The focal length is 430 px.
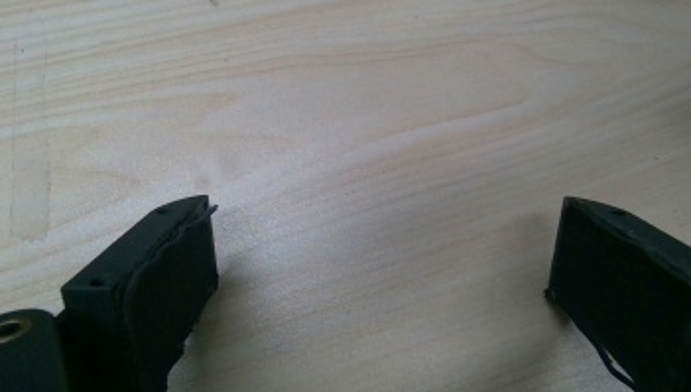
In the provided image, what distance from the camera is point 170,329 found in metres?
0.071

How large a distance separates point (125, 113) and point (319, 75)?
0.061 meters

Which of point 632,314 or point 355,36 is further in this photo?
point 355,36

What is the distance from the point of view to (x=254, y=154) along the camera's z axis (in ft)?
0.402

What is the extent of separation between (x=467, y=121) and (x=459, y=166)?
1.6 cm

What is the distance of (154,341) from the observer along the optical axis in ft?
0.219

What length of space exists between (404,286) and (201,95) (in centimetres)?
8.5

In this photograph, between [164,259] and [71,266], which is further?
[71,266]

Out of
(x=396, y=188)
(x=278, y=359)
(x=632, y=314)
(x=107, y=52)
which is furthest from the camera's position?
(x=107, y=52)

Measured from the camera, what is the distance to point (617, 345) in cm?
7.2

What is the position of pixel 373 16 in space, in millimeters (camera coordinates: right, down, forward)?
(10, -63, 149)

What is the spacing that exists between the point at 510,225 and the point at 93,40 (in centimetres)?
14.7

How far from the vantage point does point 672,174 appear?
0.119m

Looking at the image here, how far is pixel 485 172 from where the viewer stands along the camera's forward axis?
0.393 ft

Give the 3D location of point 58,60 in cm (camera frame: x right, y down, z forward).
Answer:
(-9.5, -4.5, 14.0)

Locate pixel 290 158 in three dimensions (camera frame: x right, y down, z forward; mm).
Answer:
(-16, -11, 122)

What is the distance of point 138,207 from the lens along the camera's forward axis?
0.115m

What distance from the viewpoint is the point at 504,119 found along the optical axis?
0.128m

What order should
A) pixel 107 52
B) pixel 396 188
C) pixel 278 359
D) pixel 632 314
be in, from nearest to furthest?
1. pixel 632 314
2. pixel 278 359
3. pixel 396 188
4. pixel 107 52

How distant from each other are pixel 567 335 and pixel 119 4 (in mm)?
177

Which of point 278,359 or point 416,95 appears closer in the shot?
point 278,359

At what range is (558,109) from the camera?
0.426ft

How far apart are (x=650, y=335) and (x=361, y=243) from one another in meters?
0.063
